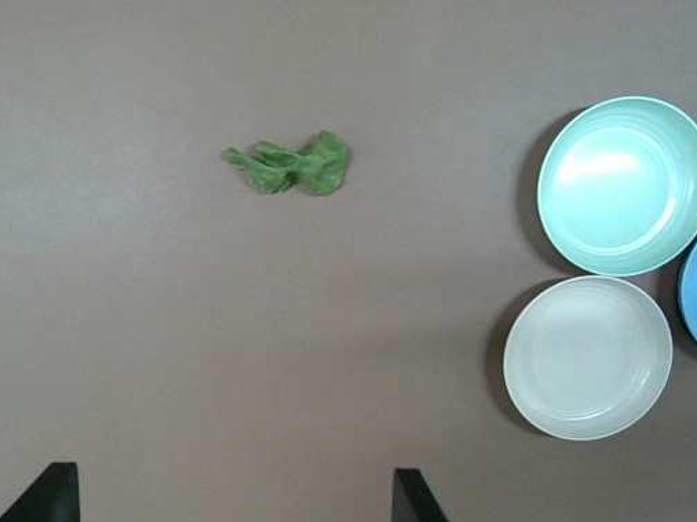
Question: the beige plate seen at (587,358), width
(Unit: centimetres) A rough figure will do.
Answer: 20 centimeters

Question: For this image, determine the depth of the dark green lettuce. (Unit: centimetres) A rough figure will do.
Answer: 58 centimeters

Question: Measure the straight-line distance from the dark green lettuce seen at (294,167) to the pale mint-green plate seen at (621,185). (Unit: centimetres) A rough figure will do.
Answer: 38 centimeters

